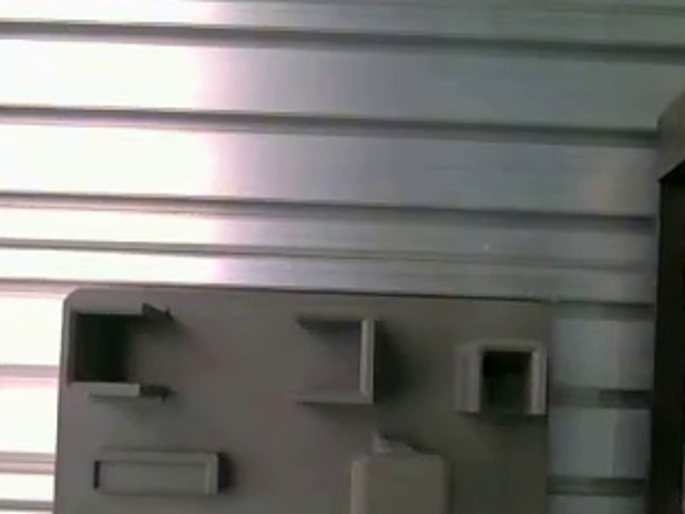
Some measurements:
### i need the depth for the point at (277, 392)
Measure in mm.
385 mm

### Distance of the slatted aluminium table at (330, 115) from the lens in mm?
411 mm

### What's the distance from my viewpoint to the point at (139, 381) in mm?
388 mm

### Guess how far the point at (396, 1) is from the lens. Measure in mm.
418 mm

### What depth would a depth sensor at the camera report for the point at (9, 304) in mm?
403 mm

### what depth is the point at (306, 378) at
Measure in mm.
385 mm

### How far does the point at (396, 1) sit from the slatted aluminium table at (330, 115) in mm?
61 mm

